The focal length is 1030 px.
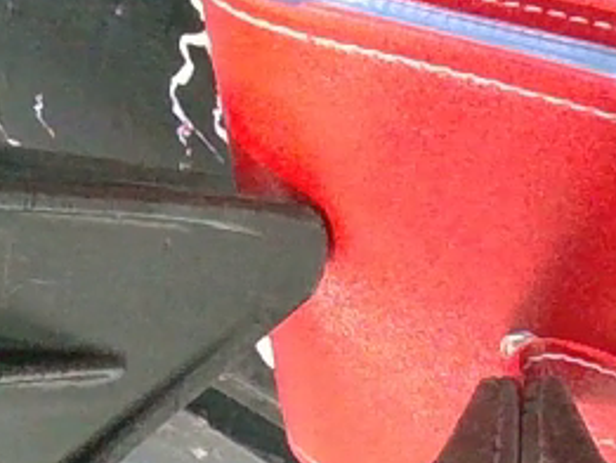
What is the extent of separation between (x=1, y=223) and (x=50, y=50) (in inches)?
2.35

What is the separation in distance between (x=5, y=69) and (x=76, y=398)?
75 millimetres

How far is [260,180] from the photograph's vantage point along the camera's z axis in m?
0.16

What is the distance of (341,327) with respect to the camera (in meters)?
0.17

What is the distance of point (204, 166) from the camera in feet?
0.60

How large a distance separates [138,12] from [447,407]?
0.258ft

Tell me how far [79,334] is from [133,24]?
0.05 meters

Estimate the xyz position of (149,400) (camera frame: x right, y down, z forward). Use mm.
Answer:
(-21, 23, 148)

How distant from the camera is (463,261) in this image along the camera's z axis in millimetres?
146

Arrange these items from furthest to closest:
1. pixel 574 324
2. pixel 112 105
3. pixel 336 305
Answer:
pixel 112 105 → pixel 336 305 → pixel 574 324

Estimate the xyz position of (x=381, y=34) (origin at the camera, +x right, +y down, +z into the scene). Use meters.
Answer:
(0.010, -0.025, 0.131)

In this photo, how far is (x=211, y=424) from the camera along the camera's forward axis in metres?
0.26

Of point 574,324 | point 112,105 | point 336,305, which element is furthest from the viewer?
point 112,105

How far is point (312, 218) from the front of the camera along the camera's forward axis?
15.4 centimetres

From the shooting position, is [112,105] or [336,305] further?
[112,105]

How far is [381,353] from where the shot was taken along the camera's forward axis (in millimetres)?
166

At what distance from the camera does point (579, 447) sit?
0.11 m

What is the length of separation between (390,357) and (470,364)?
14 millimetres

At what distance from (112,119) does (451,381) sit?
7.5cm

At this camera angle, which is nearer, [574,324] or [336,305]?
[574,324]

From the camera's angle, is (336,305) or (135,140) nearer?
(336,305)

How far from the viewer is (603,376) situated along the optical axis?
0.470 feet

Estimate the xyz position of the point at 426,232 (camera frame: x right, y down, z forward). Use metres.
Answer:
(0.017, 0.000, 0.147)
